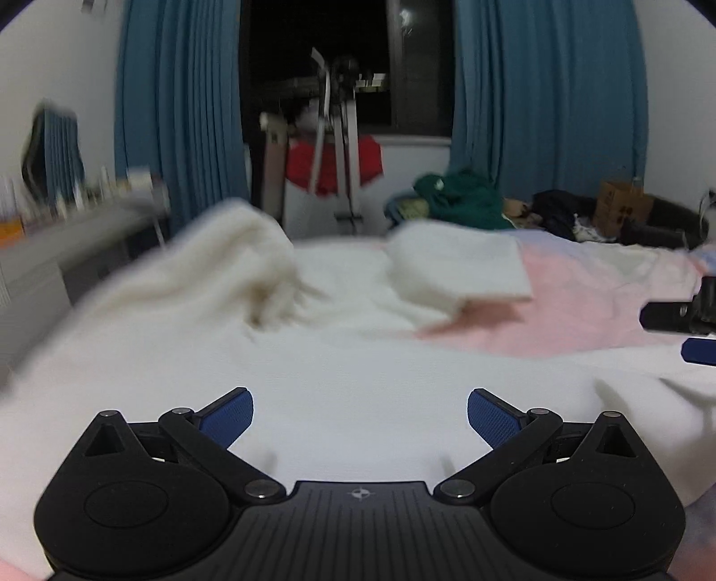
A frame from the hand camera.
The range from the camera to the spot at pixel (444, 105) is 1.524 metres.
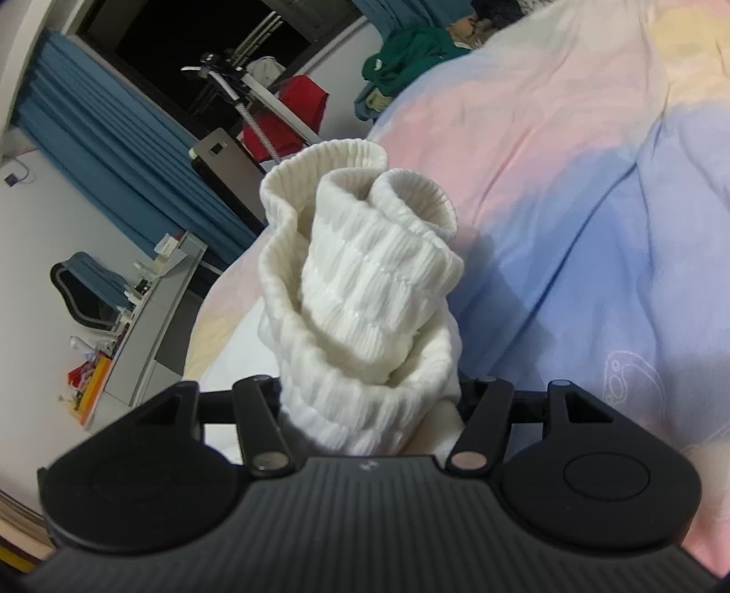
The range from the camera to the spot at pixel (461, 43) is 1.078 metres.
